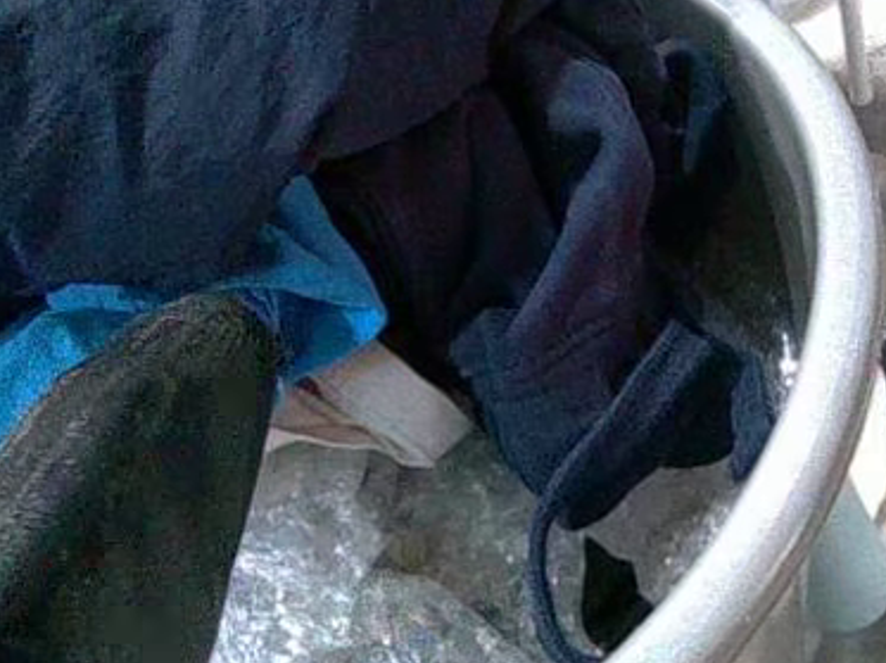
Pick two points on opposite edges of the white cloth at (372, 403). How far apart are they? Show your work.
Physical size ≈ 2.5 cm
Edges: (367, 448), (379, 346)
Size in pixels = sqrt((379 - 367)^2 + (448 - 346)^2) = 103 px
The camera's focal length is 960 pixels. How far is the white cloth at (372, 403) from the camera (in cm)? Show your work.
Distance from the camera = focal length * physical size / size in pixels = 960 * 2.5 / 103 = 23.3 cm
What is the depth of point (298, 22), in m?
0.174
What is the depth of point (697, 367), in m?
0.220
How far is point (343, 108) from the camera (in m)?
0.176
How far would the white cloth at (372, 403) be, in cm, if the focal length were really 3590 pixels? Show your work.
Distance from the camera = focal length * physical size / size in pixels = 3590 * 2.5 / 103 = 87.1 cm
